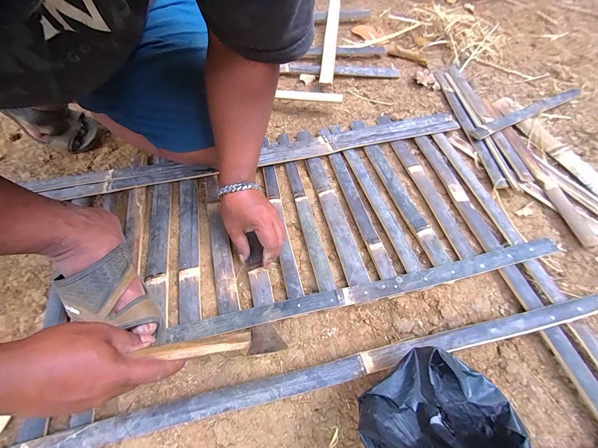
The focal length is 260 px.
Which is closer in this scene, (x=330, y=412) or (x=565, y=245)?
(x=330, y=412)

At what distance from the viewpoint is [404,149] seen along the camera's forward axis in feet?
1.828

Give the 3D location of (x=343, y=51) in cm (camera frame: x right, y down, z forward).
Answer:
(13.0, -50.6, 75.3)

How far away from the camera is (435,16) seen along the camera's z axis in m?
0.814

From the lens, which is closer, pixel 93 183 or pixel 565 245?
pixel 565 245

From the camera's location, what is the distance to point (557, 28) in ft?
2.928

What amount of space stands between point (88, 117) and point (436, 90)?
0.861 metres

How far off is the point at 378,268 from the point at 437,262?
0.322 feet

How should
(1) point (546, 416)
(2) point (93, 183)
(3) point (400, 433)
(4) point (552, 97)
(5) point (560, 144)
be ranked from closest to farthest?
1. (3) point (400, 433)
2. (1) point (546, 416)
3. (2) point (93, 183)
4. (5) point (560, 144)
5. (4) point (552, 97)

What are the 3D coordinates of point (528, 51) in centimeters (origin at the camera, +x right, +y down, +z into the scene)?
(71.2, -53.6, 79.8)

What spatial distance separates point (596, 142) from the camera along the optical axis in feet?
1.906

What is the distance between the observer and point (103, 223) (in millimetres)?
388

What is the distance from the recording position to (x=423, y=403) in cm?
28.6

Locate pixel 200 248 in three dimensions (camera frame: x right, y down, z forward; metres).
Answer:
(-0.174, 0.044, 0.454)

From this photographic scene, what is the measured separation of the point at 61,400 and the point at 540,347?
1.947 ft

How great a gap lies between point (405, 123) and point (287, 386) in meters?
0.573

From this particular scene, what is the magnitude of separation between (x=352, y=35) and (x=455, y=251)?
2.419 feet

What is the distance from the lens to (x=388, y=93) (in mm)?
684

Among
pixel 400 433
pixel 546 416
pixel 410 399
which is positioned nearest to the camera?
pixel 400 433

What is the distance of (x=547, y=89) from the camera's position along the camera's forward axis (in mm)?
681

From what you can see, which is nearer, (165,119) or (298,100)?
(165,119)

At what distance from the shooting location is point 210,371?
364 mm

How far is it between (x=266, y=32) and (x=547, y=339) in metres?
0.544
